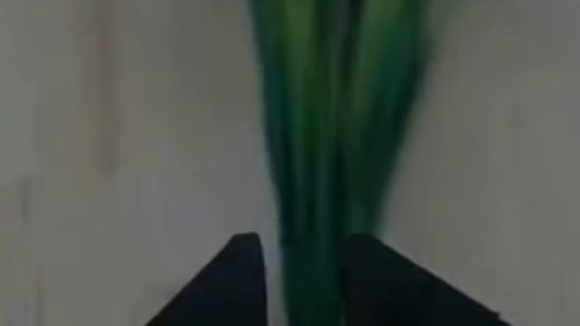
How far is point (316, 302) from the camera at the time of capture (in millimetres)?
160

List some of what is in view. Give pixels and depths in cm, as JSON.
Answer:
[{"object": "stem", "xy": [302, 187], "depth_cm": 16.7}]

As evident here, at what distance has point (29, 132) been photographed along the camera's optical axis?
0.600ft

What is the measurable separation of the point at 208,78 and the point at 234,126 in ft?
0.055

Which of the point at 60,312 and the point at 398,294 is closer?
the point at 398,294

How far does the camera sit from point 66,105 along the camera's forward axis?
0.186 meters

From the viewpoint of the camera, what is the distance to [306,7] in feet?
0.565

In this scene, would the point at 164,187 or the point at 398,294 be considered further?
the point at 164,187

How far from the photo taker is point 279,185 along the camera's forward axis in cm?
17.2

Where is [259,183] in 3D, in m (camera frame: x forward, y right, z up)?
(0.175, -0.008, -0.005)

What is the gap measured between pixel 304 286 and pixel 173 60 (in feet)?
0.246

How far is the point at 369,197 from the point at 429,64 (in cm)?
4.3

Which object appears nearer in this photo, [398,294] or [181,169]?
[398,294]

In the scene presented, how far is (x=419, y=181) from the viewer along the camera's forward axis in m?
0.174

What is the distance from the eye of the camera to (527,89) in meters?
0.182

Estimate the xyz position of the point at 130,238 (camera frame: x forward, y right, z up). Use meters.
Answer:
(0.171, -0.042, -0.020)

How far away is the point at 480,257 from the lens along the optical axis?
0.167m

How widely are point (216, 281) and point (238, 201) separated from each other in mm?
90
